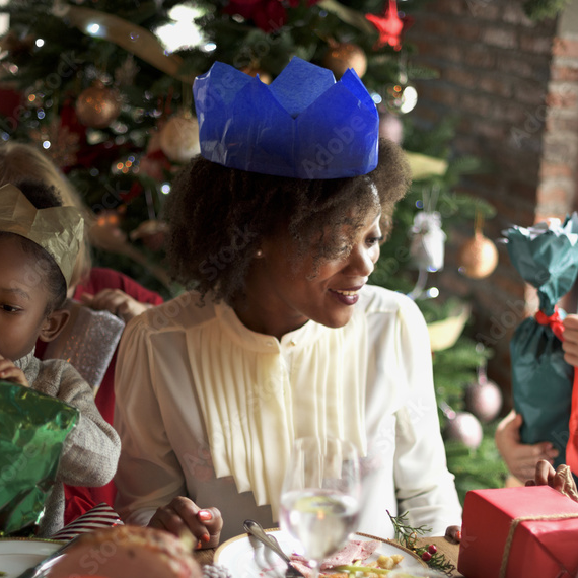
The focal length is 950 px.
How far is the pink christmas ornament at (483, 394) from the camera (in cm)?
352.1
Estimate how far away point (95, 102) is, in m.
2.914
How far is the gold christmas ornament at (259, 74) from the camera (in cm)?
285.1
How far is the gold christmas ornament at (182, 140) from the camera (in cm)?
279.7
